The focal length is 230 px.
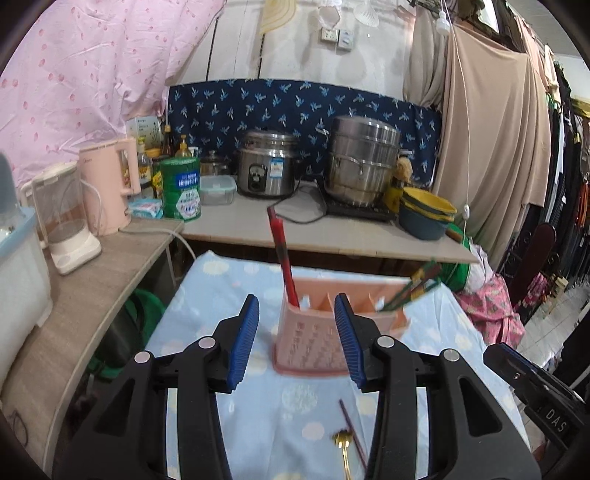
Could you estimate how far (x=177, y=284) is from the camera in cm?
68.4

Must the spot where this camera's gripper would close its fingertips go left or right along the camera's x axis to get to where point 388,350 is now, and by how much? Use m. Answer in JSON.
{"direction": "right", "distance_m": 0.033}

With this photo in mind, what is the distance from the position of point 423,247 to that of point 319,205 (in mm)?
434

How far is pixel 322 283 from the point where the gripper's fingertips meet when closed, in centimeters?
16.5

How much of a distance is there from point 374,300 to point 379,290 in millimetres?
19

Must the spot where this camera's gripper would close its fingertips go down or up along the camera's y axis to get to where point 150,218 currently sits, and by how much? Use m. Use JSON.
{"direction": "up", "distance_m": 0.097}

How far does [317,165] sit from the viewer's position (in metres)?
1.12

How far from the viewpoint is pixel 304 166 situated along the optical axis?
111.9 cm

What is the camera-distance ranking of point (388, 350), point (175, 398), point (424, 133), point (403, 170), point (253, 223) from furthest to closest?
point (424, 133), point (403, 170), point (253, 223), point (175, 398), point (388, 350)

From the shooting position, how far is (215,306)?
1.278 feet

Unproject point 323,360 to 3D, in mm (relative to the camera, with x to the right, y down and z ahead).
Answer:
(38, 166, 281)

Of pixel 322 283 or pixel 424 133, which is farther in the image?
pixel 424 133

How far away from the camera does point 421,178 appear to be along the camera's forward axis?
39.00 inches

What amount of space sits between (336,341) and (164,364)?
23.1cm

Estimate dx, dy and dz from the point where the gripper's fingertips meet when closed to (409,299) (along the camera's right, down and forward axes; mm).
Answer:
(129, 33, 96)

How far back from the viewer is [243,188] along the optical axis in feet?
2.79

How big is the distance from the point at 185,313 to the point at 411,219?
0.77 meters

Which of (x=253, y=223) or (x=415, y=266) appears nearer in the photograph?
(x=253, y=223)

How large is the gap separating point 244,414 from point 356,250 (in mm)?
509

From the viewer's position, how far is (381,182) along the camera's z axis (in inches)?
30.50

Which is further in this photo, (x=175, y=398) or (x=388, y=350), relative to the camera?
(x=175, y=398)

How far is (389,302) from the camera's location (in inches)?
10.16

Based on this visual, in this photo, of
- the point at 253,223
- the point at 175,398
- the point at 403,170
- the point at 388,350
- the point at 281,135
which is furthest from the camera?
the point at 403,170

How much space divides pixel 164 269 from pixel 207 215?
0.739 feet

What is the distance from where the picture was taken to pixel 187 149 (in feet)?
2.85

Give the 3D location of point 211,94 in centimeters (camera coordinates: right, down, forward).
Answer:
(-41.4, -71.0, 89.0)

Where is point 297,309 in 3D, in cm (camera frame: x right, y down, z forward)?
(0.2, 7.4, 23.3)
